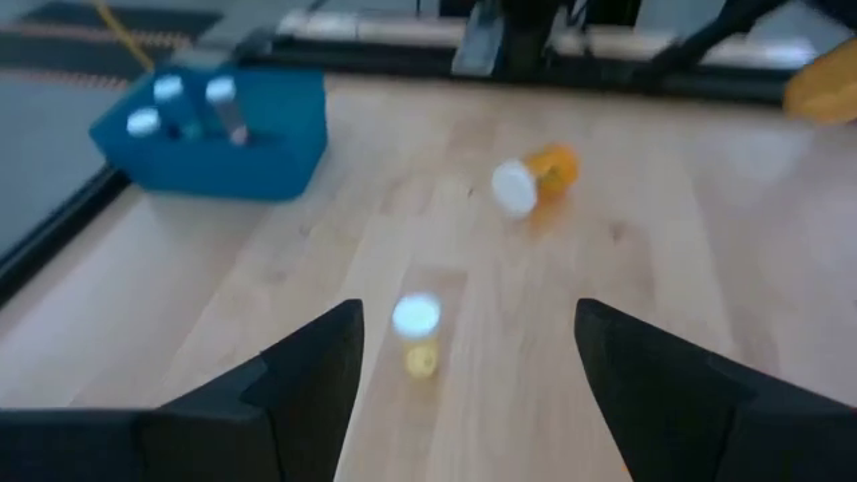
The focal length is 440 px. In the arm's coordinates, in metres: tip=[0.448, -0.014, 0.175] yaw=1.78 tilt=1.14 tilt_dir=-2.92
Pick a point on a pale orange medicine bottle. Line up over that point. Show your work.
Pale orange medicine bottle: pixel (533, 178)
Spot straight below the gripper: below the picture
Gap right in the picture ≈ 0.068 m
Gap up in the picture ≈ 0.222 m
Picture right, in the arm's axes = (cos(yaw), sin(yaw)) = (cos(1.78), sin(1.78)) = (-0.208, 0.978)
Picture up, in the arm's axes = (-sin(yaw), cos(yaw)) = (-0.978, -0.208)
Move = gap right × picture right + gap up × picture up = 0.068 × (-0.208, 0.978) + 0.222 × (-0.978, -0.208) = (-0.231, 0.020) m
Target = tip + move = (0.448, -0.014) + (-0.231, 0.020) = (0.217, 0.006) m
Length of the move = √((-0.231)² + 0.020²) = 0.232 m
Already lined up (within 0.02 m)? 0.232 ≥ 0.02, so no
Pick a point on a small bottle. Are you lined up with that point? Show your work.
Small bottle: pixel (221, 93)
Spot straight below the gripper: below the picture
Gap right in the picture ≈ -0.217 m
Gap up in the picture ≈ 0.333 m
Picture right, in the arm's axes = (cos(yaw), sin(yaw)) = (cos(1.78), sin(1.78)) = (-0.208, 0.978)
Picture up, in the arm's axes = (-sin(yaw), cos(yaw)) = (-0.978, -0.208)
Move = gap right × picture right + gap up × picture up = -0.217 × (-0.208, 0.978) + 0.333 × (-0.978, -0.208) = (-0.281, -0.281) m
Target = tip + move = (0.448, -0.014) + (-0.281, -0.281) = (0.167, -0.295) m
Length of the move = √((-0.281)² + (-0.281)²) = 0.397 m
Lined up (within 0.02 m)? 0.397 ≥ 0.02, so no
